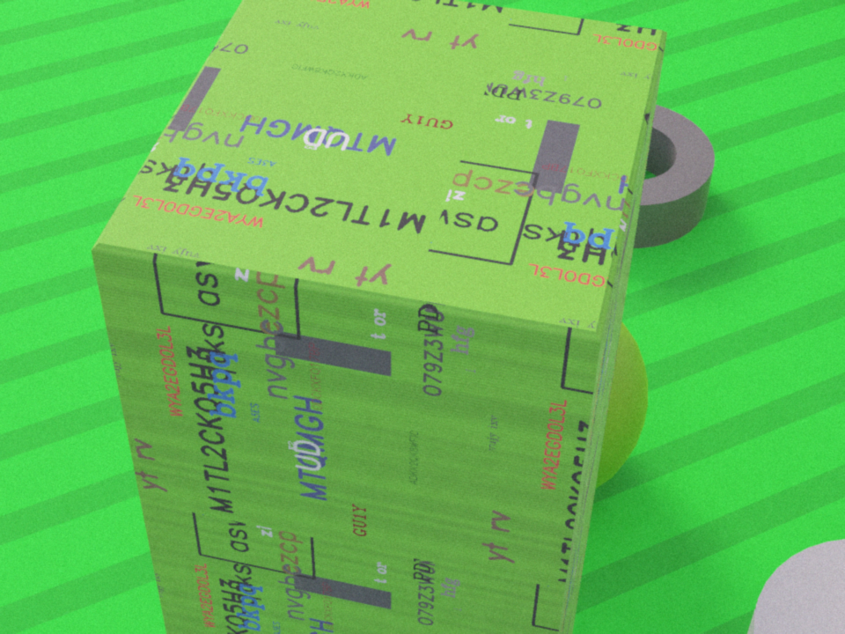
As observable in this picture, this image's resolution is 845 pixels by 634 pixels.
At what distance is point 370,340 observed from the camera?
0.182 metres

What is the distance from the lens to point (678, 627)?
0.379 m

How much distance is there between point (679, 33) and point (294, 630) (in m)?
0.399

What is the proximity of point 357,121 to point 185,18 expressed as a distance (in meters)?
0.397

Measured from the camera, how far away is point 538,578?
0.208 m

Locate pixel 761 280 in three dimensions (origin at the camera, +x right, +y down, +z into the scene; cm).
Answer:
(11.1, -1.2, 47.5)

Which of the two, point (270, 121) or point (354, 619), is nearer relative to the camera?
point (270, 121)

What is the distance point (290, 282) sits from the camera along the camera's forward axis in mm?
179

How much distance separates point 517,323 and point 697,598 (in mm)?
233

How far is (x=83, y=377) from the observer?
0.439 metres

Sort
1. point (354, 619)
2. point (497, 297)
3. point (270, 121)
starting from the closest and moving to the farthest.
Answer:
point (497, 297) < point (270, 121) < point (354, 619)

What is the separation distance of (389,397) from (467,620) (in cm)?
4.9

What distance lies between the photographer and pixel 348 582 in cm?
22.1

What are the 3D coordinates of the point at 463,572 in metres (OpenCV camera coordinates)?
(0.006, 0.037, 0.212)

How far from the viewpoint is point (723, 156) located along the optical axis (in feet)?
1.709

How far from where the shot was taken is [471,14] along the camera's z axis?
221mm

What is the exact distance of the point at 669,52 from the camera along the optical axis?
0.567 metres

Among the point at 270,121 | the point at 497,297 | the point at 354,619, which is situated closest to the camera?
the point at 497,297

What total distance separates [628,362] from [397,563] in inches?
7.00

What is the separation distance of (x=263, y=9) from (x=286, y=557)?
0.084 m

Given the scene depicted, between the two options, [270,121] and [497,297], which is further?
[270,121]

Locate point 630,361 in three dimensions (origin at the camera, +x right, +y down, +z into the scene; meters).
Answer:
(0.055, 0.012, 0.381)
